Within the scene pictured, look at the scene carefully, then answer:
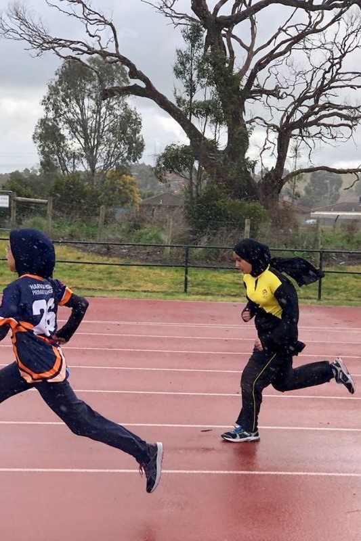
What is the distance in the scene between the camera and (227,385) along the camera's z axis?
7.84 metres

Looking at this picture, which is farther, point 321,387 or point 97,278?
point 97,278

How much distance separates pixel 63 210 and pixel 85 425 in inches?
923

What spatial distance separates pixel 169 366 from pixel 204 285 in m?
9.69

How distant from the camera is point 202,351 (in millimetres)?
9938

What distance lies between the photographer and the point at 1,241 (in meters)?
22.5

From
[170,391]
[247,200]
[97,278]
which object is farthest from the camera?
[247,200]

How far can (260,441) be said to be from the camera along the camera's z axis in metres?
5.68

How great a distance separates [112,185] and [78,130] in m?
5.17

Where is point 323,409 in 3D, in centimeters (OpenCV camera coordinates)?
(143, 140, 684)

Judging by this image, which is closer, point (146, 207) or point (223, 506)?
point (223, 506)

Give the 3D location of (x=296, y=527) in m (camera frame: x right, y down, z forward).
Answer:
(0.69, 1.53, 4.04)

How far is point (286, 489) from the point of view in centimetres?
464

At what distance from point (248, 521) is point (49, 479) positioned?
143 centimetres

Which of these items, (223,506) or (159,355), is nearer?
(223,506)

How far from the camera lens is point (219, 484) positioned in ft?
15.4

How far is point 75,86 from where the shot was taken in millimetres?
47406

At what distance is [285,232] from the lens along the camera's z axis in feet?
74.9

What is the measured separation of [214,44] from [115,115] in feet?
76.7

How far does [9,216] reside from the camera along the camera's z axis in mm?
26016

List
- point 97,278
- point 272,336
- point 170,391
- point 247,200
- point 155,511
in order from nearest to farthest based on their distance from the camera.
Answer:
point 155,511, point 272,336, point 170,391, point 97,278, point 247,200

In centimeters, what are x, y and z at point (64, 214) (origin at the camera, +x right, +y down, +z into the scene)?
(-425, -205, 2503)

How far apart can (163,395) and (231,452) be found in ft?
6.34
